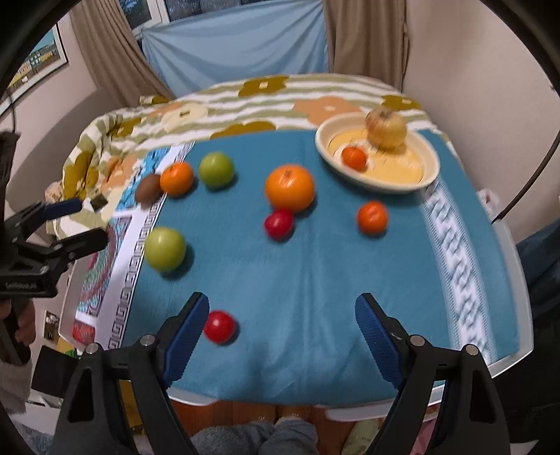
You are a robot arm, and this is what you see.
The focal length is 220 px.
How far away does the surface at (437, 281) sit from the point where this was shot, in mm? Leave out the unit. 196
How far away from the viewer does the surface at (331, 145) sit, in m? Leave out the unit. 0.319
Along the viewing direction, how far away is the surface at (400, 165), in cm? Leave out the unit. 29.0
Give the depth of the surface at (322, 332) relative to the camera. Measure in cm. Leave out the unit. 18.8
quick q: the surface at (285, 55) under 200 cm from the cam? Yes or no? yes
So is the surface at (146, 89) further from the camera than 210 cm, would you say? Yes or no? no
